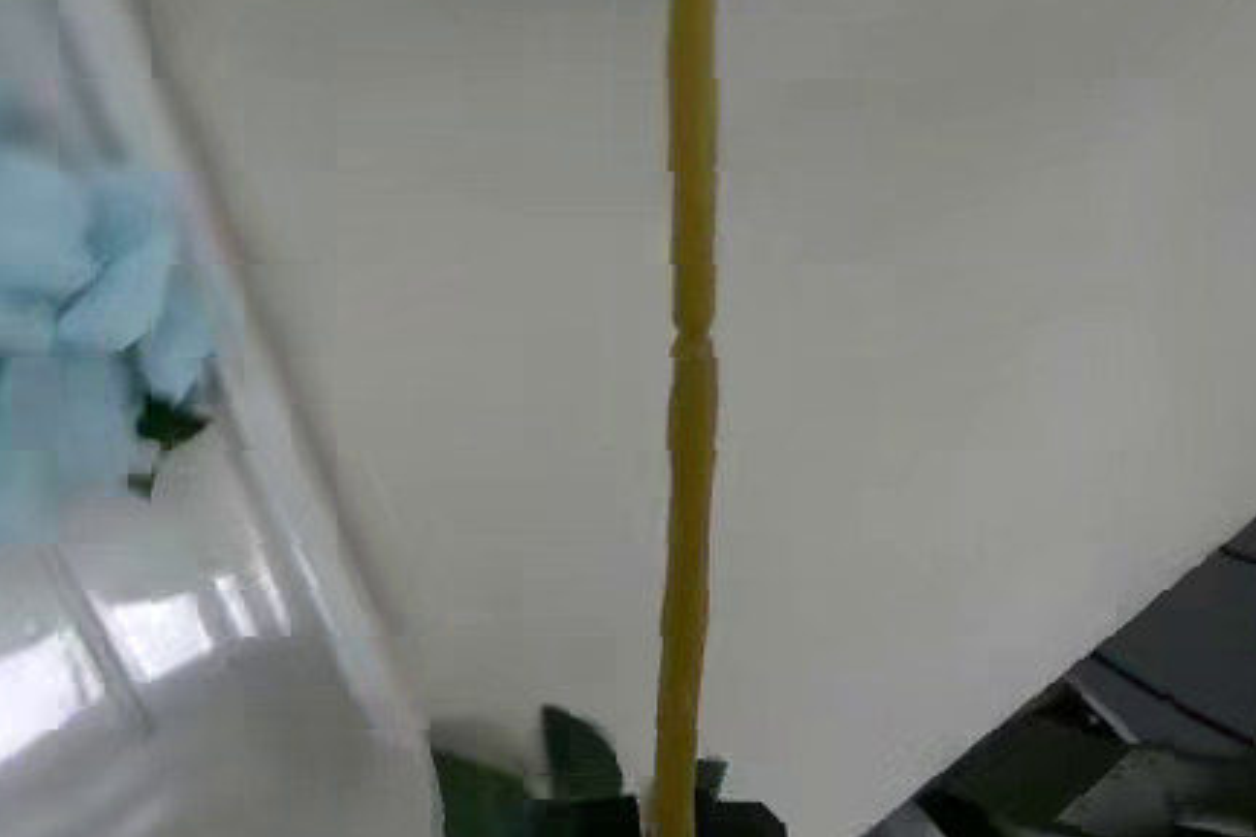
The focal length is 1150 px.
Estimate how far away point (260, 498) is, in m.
0.35
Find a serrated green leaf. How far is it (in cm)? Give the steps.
Position in the image: (577, 759)
Edge pixels: (547, 757), (613, 747)
Apparent size = √((613 − 547)² + (757 − 747)²) = 67 px
Actual size ≈ 2.7 cm
Distance = focal length × actual size ÷ apparent size = 1150 × 2.7 ÷ 67 = 46.3 cm
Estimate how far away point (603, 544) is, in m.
0.43
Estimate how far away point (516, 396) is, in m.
0.40
